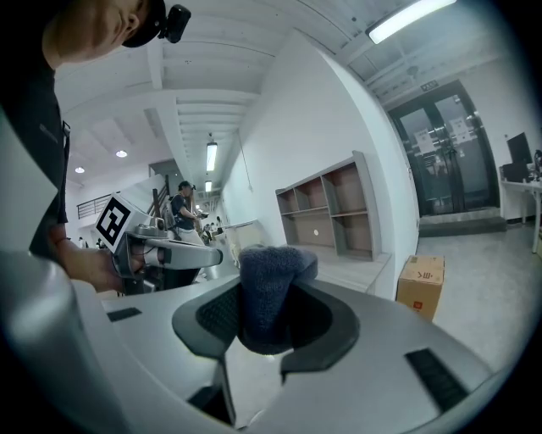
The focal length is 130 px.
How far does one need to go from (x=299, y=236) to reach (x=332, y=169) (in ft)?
2.689

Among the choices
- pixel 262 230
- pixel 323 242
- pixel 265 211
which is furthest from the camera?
pixel 262 230

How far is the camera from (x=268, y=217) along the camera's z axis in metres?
1.907

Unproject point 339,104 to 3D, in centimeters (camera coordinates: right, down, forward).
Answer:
(47.0, -73.5, 64.2)

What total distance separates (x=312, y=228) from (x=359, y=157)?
0.730 m

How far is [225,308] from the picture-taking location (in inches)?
2.98

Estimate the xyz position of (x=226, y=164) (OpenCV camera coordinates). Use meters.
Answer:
(-1.259, -1.457, 3.515)

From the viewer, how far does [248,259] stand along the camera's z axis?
0.261 ft

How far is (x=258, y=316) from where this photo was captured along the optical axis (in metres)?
0.086

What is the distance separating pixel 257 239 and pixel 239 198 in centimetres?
141.3

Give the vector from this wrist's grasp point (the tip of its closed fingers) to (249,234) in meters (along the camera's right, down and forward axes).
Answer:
(-0.306, 0.272, 1.860)

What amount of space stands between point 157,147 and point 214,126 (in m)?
3.389

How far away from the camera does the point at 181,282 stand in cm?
15.8

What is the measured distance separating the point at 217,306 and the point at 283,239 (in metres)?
1.636

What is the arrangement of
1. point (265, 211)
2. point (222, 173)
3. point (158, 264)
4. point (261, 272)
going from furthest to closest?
point (222, 173) > point (265, 211) > point (158, 264) > point (261, 272)

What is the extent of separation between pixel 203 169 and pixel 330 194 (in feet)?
12.460

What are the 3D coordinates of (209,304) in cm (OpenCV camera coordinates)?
(-3.5, 5.4, 6.2)

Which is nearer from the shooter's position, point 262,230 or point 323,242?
point 323,242

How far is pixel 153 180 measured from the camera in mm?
3964

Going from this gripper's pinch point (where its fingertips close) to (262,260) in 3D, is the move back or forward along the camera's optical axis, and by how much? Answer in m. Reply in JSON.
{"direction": "back", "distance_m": 0.028}

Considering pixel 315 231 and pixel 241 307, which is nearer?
pixel 241 307

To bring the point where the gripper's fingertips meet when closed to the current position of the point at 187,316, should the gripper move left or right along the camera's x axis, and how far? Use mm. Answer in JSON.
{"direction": "left", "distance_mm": 31}

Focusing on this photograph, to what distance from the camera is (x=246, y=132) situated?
2.038 meters

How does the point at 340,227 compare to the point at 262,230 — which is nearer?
the point at 340,227

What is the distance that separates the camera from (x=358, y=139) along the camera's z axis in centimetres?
62.3

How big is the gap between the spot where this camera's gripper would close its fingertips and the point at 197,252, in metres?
0.092

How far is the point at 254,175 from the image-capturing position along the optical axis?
2064 mm
